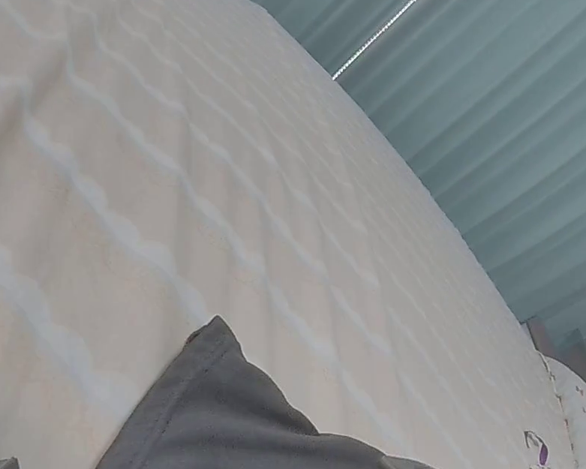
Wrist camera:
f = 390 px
**Question:** How far apart, point to point, are the surface at x=51, y=76 and the surface at x=548, y=239? I need it in metres. Leave out the unit.
**Answer:** 1.731

**Question:** What is the distance between the camera and the surface at x=374, y=61? I need it in metres. Leave out the unit.
**Answer:** 1.391

**Question:** Range to the surface at x=548, y=239? I need it in metres. Leave out the unit.
**Answer:** 1.486

**Question:** Nearer to camera: the surface at x=33, y=6, or the surface at x=51, y=76?
**Answer:** surface at x=51, y=76

**Question:** Check whether the distance from the camera to the surface at x=271, y=284 exceeds 0.1 meters. (yes/no)
**Answer:** yes

**Question:** What distance is the surface at x=441, y=418 from the camera at? I need it in metres. Leave out the unit.
**Answer:** 0.403

